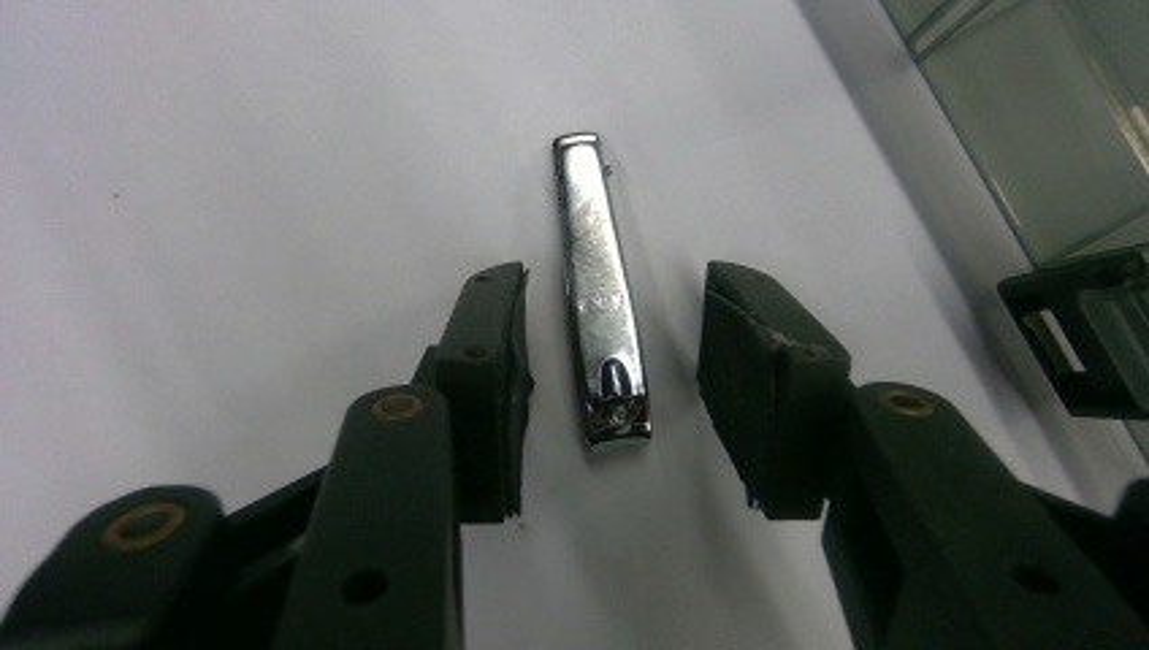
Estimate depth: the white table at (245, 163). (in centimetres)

Roughly 11.2 centimetres.

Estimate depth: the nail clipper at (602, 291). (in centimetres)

Roughly 10.7 centimetres.

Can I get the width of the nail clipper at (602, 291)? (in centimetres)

I'd estimate 1.1 centimetres.

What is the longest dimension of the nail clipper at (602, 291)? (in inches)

It's about 2.2 inches long.

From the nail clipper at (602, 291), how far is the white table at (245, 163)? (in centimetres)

About 7.2 centimetres.

